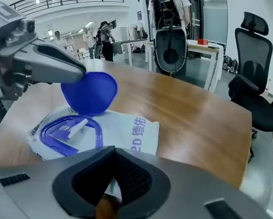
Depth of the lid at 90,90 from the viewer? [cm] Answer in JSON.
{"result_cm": 14.4}
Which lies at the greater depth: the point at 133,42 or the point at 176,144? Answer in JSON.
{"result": "point at 133,42"}
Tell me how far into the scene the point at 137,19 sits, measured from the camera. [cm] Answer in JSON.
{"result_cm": 326.7}
